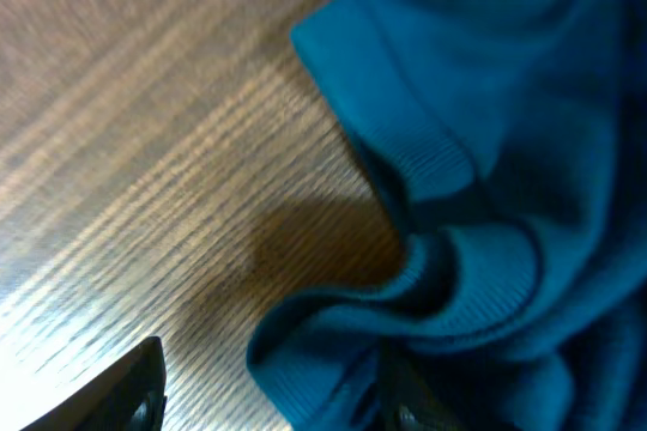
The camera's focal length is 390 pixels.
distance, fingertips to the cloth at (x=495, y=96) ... 0.089 m
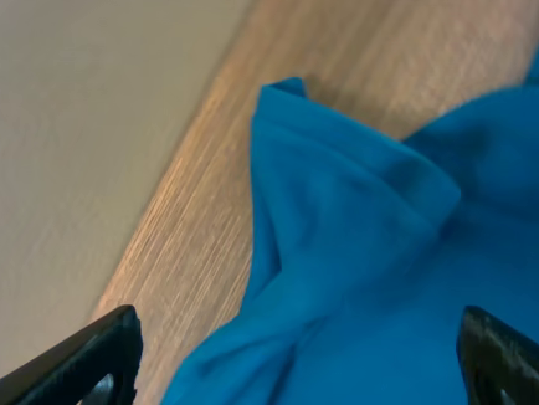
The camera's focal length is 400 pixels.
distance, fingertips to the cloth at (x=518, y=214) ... 0.119 m
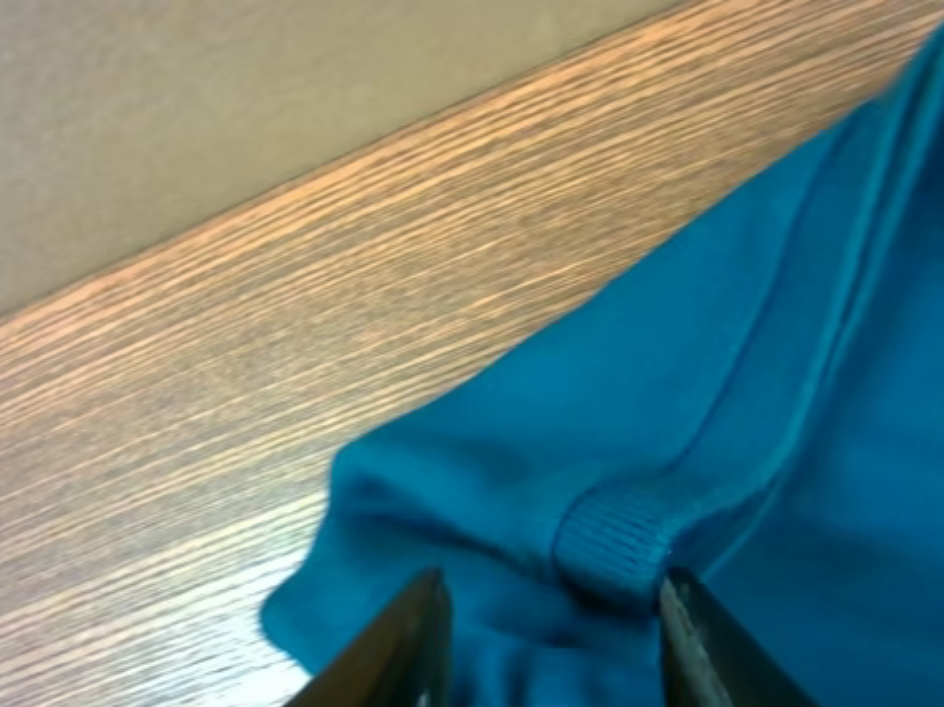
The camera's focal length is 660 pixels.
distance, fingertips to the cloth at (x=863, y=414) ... 0.074 m
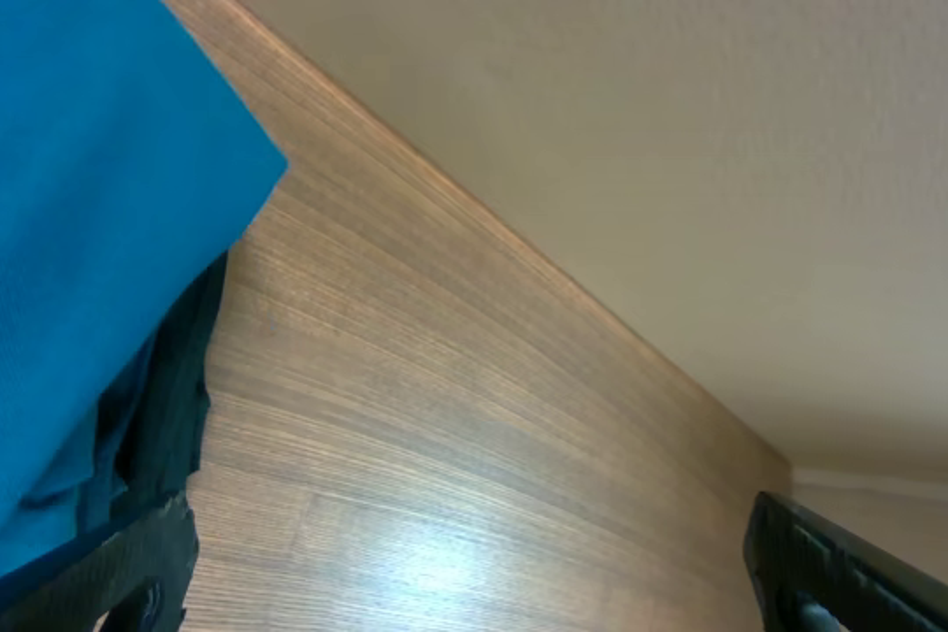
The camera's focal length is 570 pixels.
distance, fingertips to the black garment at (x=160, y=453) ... 0.225 m
